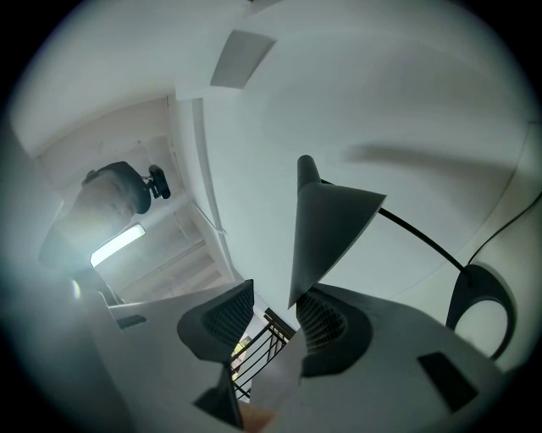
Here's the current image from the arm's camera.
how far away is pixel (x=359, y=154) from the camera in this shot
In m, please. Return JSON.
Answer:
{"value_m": 0.254}
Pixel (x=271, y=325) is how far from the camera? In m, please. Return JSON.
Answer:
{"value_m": 2.261}
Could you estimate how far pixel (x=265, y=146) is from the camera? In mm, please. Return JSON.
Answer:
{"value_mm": 438}
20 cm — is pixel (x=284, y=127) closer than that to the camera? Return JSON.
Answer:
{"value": false}
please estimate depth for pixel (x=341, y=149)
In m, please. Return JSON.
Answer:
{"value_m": 0.277}
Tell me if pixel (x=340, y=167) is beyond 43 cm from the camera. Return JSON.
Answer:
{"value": false}
